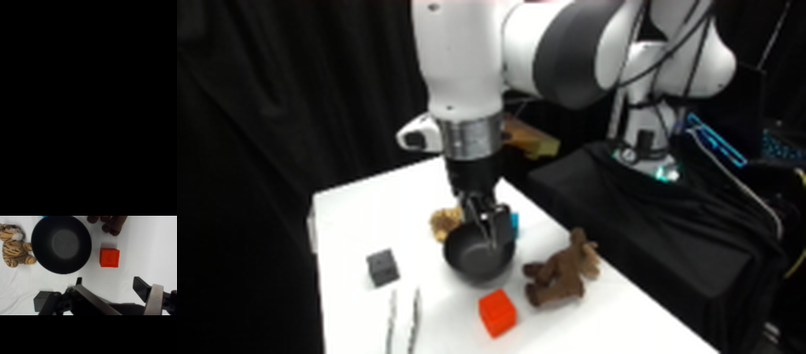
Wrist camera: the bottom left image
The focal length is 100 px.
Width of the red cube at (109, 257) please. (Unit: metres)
0.060 metres
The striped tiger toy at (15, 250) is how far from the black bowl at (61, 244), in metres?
0.132 metres
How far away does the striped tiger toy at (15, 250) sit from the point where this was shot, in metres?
0.275 metres
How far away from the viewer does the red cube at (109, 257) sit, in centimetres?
30.1 centimetres
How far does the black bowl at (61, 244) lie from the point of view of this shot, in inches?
13.1 inches
